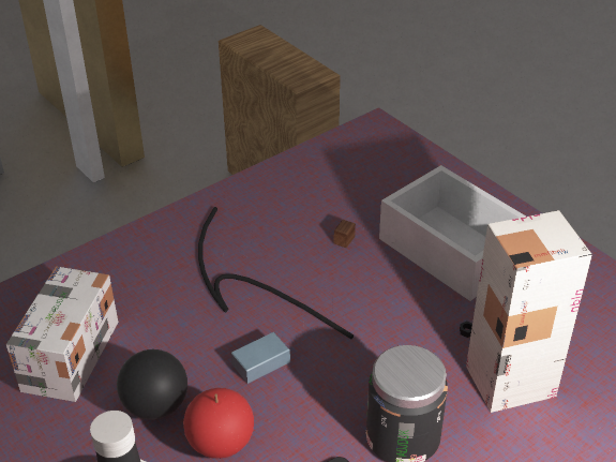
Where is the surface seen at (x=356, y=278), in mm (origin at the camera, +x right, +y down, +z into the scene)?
(58, 57, 1165)

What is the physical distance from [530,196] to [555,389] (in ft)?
5.328

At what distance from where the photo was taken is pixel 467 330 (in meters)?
1.086

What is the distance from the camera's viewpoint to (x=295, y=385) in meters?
1.038

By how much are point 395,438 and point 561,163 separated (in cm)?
191.5

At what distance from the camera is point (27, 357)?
39.03 inches

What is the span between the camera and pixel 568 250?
893mm

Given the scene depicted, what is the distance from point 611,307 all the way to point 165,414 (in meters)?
0.528

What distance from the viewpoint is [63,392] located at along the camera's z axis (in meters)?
1.016

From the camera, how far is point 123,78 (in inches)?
99.67

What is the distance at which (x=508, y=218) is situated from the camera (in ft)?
3.838

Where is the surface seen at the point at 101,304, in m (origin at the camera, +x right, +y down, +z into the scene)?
(-0.222, 0.080, 1.053)

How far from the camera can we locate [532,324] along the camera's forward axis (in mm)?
932

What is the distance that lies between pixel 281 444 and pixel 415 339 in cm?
20.6

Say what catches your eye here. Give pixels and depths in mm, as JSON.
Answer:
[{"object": "jar", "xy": [406, 404], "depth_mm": 895}, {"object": "bin", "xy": [449, 217], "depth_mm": 1248}, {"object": "box", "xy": [63, 333], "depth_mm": 995}]
